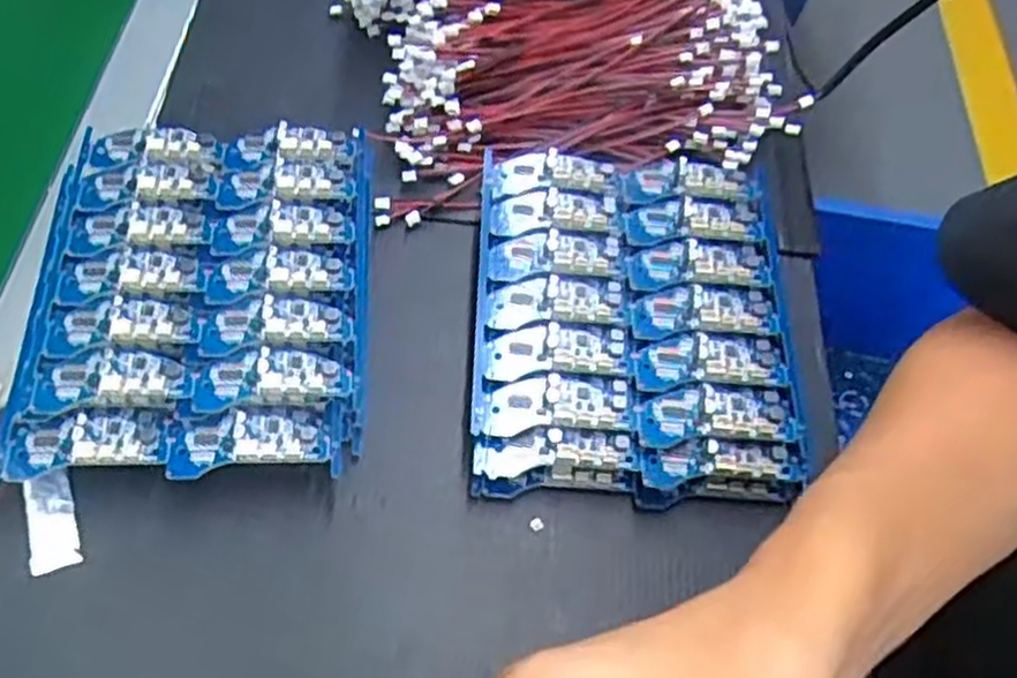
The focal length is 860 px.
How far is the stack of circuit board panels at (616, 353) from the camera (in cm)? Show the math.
Endpoints: (651, 164), (649, 511)
Physical size ≈ 16.2 cm
Size in pixels = √((651 − 649)² + (511 − 164)²) = 347 px
Distance = focal length × physical size ÷ size in pixels = 860 × 16.2 ÷ 347 = 40.1 cm
